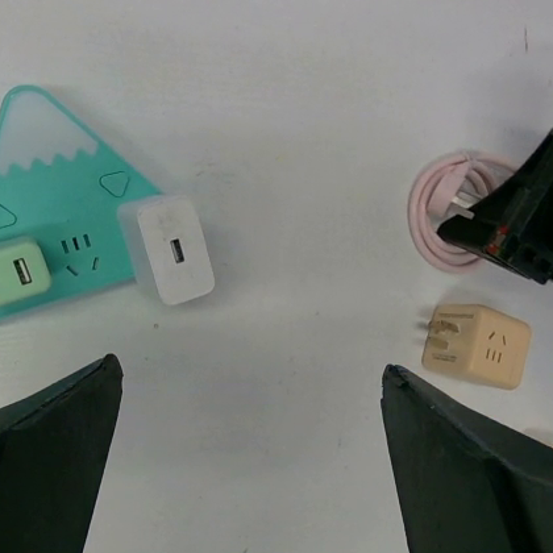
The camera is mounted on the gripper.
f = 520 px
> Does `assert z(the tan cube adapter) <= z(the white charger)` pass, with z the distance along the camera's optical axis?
no
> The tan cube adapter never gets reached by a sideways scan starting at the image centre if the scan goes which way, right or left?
left
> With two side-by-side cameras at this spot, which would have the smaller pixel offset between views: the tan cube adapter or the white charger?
the tan cube adapter
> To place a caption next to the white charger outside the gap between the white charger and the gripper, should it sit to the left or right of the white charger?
left
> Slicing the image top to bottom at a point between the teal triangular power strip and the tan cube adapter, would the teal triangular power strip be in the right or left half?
left
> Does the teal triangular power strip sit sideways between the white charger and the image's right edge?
no
